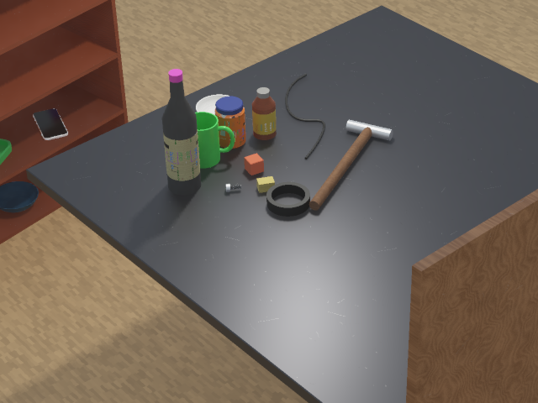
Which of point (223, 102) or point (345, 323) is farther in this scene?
point (223, 102)

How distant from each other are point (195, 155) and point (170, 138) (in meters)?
0.08

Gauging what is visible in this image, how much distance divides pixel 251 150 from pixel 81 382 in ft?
2.67

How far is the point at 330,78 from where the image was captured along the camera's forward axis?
11.291 ft

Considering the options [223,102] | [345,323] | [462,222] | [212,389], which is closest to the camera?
[345,323]

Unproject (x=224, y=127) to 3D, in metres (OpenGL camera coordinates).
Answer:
(-0.104, 0.171, -3.110)

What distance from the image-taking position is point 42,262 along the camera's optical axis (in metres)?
3.93

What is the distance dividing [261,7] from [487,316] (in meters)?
3.01

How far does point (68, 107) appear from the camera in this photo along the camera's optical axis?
13.785ft

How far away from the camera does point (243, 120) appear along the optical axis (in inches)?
124.70

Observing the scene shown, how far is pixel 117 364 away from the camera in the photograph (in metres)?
3.57

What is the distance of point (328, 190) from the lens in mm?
3022

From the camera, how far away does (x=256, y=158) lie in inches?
122.33

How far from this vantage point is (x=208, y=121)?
314.8 centimetres

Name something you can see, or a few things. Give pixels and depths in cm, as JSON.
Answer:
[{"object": "bottle", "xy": [181, 139], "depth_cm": 296.7}]

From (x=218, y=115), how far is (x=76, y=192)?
0.37m

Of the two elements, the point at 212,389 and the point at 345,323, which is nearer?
the point at 345,323

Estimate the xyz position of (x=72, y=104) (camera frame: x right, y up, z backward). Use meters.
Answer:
(-0.613, 0.303, -4.213)
